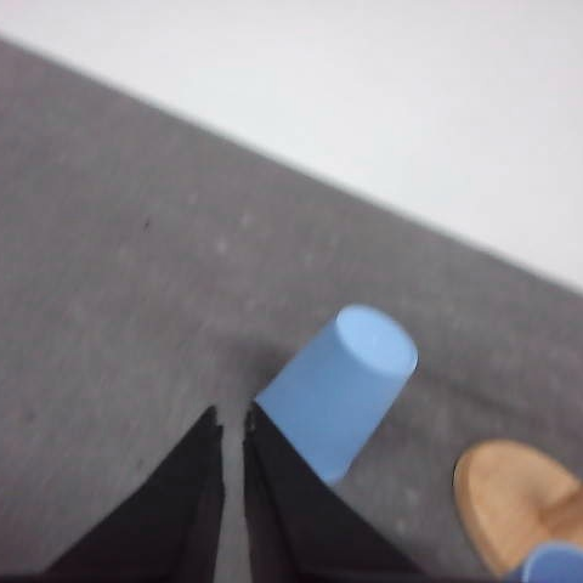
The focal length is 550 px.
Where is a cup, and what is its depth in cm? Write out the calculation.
Pixel: (332, 395)
Edge pixels: (303, 348), (379, 420)
Apparent size = √((379 - 303)² + (420 - 348)²) = 105 px
Real size ≈ 6.7 cm
Distance = focal length · real size / apparent size = 550 · 6.7 / 105 = 35.1 cm
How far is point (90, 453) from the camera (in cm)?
34.1
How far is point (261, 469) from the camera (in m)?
0.10
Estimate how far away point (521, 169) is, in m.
0.73
